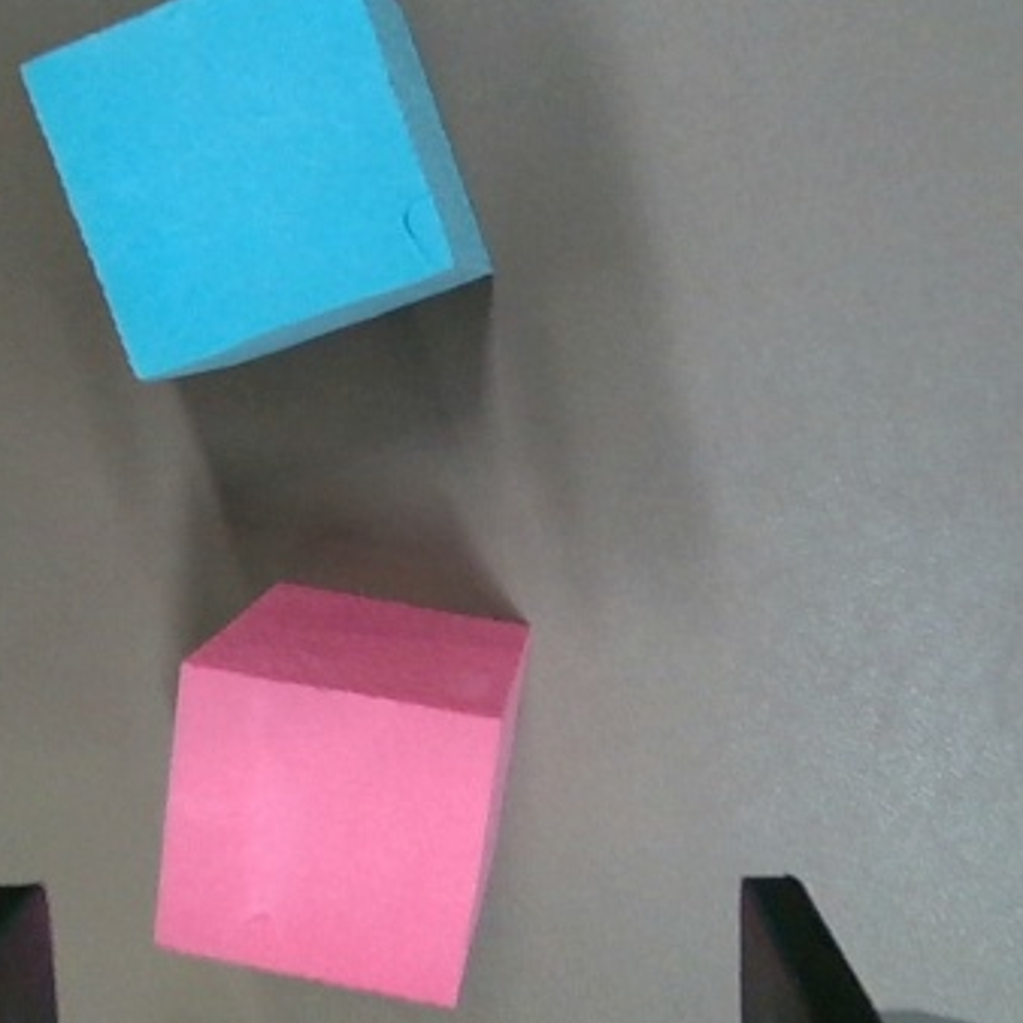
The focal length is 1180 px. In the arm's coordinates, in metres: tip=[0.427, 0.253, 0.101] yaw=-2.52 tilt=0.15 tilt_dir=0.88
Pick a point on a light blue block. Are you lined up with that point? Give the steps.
Light blue block: pixel (249, 146)
Going straight down, the gripper lands at: (450, 763)
Gap right in the picture ≈ -0.034 m
Gap up in the picture ≈ 0.108 m
Picture right, in the arm's axes = (cos(yaw), sin(yaw)) = (cos(-2.52), sin(-2.52)) = (-0.813, -0.582)
Picture up, in the arm's axes = (-sin(yaw), cos(yaw)) = (0.582, -0.813)
Move = gap right × picture right + gap up × picture up = -0.034 × (-0.813, -0.582) + 0.108 × (0.582, -0.813) = (0.090, -0.068) m
Target = tip + move = (0.427, 0.253) + (0.090, -0.068) = (0.517, 0.185) m
Length of the move = √(0.090² + (-0.068)²) = 0.113 m
Lined up (within 0.02 m)? 0.113 ≥ 0.02, so no
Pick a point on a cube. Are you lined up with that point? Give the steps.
Cube: pixel (343, 721)
Going straight down, the gripper lands at: (450, 763)
Gap right in the picture ≈ -0.020 m
Gap up in the picture ≈ 0.007 m
Picture right, in the arm's axes = (cos(yaw), sin(yaw)) = (cos(-2.52), sin(-2.52)) = (-0.813, -0.582)
Picture up, in the arm's axes = (-sin(yaw), cos(yaw)) = (0.582, -0.813)
Move = gap right × picture right + gap up × picture up = -0.020 × (-0.813, -0.582) + 0.007 × (0.582, -0.813) = (0.020, 0.006) m
Target = tip + move = (0.427, 0.253) + (0.020, 0.006) = (0.447, 0.259) m
Length of the move = √(0.020² + 0.006²) = 0.021 m
Lined up (within 0.02 m)? 0.021 ≥ 0.02, so no
